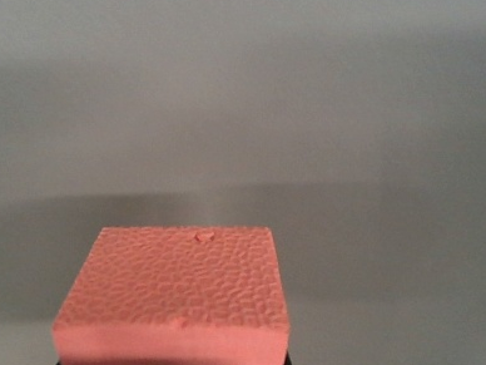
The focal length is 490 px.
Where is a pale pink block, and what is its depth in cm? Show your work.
Pixel: (172, 326)
Edges: (59, 354), (284, 354)
Span in the image = 284 − 59 = 225 px
True span ≈ 5.7 cm
Depth = focal length × true span / span in the image = 490 × 5.7 / 225 = 12.4 cm
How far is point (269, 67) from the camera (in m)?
0.218
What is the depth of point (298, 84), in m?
0.222
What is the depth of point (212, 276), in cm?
14.0
